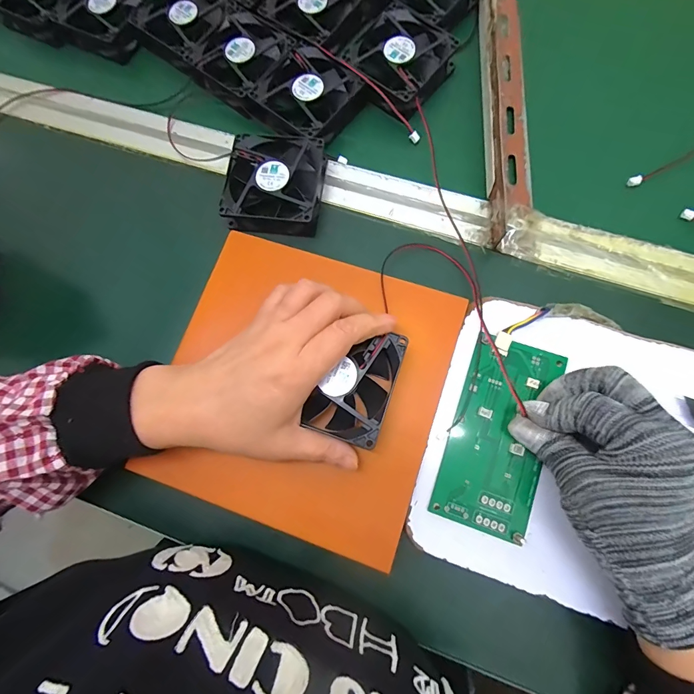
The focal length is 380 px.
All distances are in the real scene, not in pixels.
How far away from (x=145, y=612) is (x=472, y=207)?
14.04 inches

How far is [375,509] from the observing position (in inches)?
10.14

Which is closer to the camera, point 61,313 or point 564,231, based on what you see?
point 564,231

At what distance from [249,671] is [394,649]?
8.1 cm

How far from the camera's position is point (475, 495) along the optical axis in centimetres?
26.0

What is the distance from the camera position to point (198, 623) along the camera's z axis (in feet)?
0.612

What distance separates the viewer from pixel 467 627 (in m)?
0.279

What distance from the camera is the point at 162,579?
206mm

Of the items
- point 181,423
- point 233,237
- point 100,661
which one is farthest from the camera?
point 233,237

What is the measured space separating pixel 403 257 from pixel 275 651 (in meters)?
0.276

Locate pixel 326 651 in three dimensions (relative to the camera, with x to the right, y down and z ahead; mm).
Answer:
(-11, 158, 195)

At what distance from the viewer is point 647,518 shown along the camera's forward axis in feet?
0.620

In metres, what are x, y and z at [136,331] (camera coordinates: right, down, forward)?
(-0.303, -0.022, 0.540)

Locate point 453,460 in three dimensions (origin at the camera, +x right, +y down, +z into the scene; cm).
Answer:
(7.5, 8.1, 26.7)

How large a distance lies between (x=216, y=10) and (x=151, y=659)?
0.514 meters

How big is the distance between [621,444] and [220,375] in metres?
0.229

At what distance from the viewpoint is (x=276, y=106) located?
35.0 centimetres

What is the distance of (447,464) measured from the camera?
267 millimetres

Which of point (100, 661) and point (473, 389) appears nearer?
point (100, 661)

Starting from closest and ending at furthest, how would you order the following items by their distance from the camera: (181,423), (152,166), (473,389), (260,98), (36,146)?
(181,423), (473,389), (260,98), (36,146), (152,166)

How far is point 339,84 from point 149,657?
421 millimetres

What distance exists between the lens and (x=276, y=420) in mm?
229

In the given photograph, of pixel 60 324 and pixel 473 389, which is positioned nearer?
pixel 473 389
